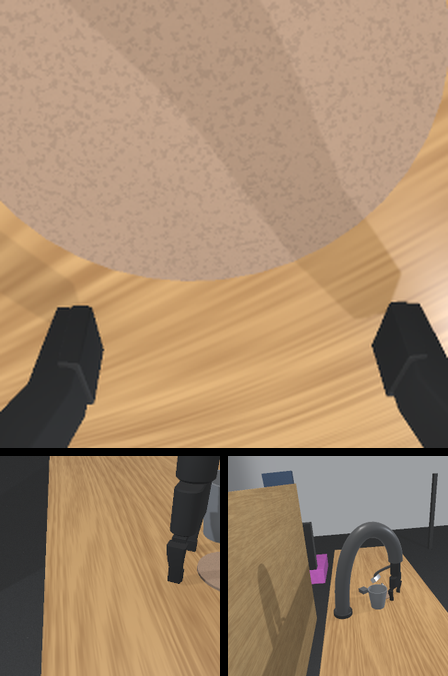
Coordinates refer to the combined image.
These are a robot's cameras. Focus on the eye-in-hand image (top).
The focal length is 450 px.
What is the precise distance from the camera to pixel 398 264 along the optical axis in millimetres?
112

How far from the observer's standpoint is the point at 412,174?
0.094 meters

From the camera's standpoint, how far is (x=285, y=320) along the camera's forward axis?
0.122 meters

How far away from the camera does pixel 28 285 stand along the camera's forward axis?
0.109m

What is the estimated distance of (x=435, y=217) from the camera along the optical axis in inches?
4.05

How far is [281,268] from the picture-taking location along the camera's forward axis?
0.359ft
